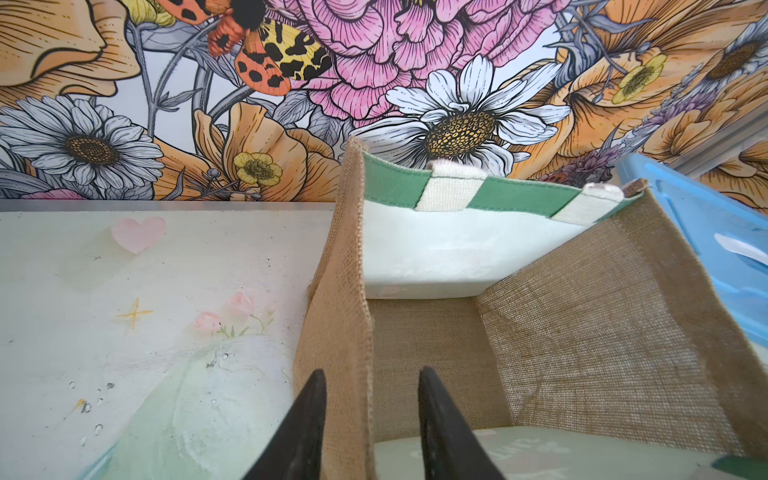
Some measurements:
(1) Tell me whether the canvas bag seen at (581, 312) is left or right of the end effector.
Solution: Right
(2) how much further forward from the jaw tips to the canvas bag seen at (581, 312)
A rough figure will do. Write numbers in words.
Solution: Fourteen centimetres
